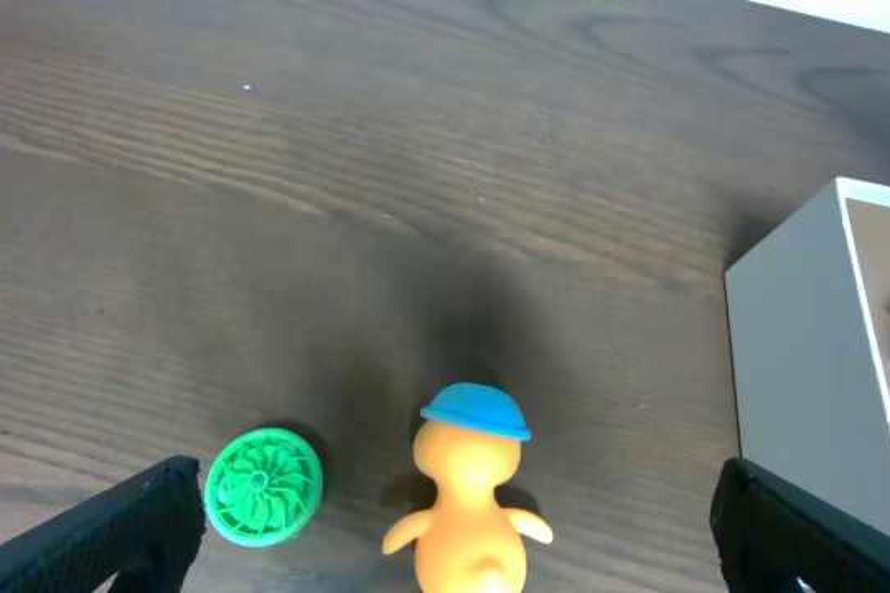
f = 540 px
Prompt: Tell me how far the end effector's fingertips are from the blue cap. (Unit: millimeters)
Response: 157

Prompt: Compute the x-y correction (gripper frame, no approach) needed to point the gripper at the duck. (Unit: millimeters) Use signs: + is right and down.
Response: (+9, +120)

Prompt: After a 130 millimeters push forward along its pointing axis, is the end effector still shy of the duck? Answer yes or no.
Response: No

